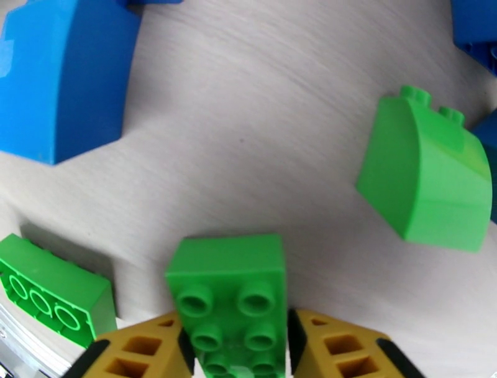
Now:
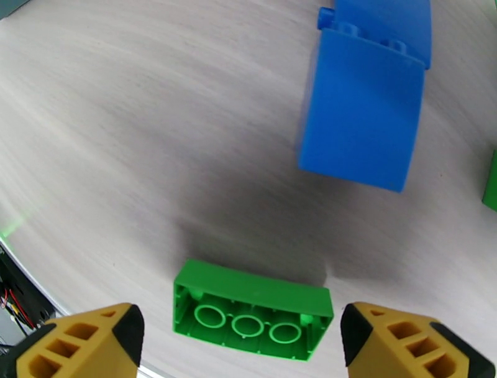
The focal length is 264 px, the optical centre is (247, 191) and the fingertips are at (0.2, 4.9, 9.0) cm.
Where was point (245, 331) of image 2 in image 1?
[42, 308]
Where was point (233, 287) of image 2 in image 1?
[21, 260]
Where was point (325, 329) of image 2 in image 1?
[90, 324]
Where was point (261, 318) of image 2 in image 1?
[44, 297]
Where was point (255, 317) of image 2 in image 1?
[39, 294]
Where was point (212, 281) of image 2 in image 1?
[14, 255]
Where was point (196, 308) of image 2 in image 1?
[9, 277]
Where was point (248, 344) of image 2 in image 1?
[52, 322]
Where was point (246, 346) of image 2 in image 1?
[50, 324]
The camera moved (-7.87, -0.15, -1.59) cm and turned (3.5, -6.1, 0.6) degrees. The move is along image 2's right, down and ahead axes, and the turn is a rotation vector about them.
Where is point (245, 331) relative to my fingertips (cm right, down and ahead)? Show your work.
In image 1: (42, 308)
Lens distortion: too large to triangulate
Depth by eye ~ 9.7 cm
Right of the camera ~ -0.1 cm
Down from the camera ~ 5.8 cm
From the fingertips = (right, down, depth) - fingertips = (-0.1, 5.8, 9.7) - (0.2, 4.9, 9.0) = (-0.3, 0.9, 0.7) cm
Would closing now pinch that exact spot? maybe
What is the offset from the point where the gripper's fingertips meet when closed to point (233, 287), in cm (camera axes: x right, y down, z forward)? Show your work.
In image 1: (21, 260)
Lens distortion: too large to triangulate
Depth by eye ~ 9.7 cm
Right of the camera ~ -0.5 cm
Down from the camera ~ 3.7 cm
From the fingertips = (right, down, depth) - fingertips = (-0.5, 3.7, 9.7) - (0.2, 4.9, 9.0) = (-0.7, -1.2, 0.7) cm
Would closing now pinch that exact spot? maybe
